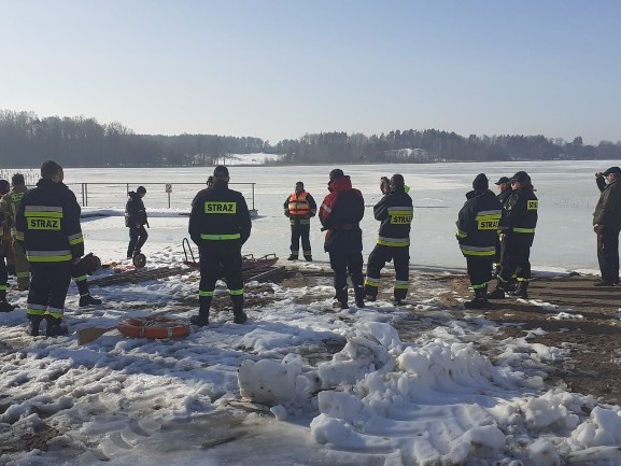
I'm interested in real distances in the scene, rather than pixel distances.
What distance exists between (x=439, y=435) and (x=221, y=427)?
1.50 metres

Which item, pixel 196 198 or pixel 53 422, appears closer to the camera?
pixel 53 422

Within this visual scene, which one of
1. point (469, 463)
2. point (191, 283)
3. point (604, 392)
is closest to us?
point (469, 463)

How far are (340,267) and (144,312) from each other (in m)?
2.69

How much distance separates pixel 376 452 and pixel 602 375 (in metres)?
2.74

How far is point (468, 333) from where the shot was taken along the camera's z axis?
22.6ft

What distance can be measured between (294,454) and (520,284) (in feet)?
19.5

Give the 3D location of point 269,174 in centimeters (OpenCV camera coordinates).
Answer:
(-413, -577, 5908)

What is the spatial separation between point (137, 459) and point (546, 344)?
4.51 meters

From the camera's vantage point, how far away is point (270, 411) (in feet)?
14.5

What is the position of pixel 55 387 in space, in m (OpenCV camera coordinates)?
(-2.16, 1.31, 4.82)

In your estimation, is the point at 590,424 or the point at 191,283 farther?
the point at 191,283

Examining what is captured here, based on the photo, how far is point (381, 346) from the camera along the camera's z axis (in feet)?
17.8

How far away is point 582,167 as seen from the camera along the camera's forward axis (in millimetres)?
75064

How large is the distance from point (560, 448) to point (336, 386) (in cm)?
167

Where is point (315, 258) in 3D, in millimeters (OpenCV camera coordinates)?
(101, 553, 12607)

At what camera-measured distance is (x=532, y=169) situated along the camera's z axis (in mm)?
68172

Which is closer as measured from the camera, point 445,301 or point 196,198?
point 196,198

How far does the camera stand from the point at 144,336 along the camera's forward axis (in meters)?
6.22

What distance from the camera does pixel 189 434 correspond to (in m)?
4.05

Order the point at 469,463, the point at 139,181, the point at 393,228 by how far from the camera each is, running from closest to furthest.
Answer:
the point at 469,463 → the point at 393,228 → the point at 139,181

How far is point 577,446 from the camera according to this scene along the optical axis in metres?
3.79

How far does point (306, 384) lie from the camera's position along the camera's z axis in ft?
15.2
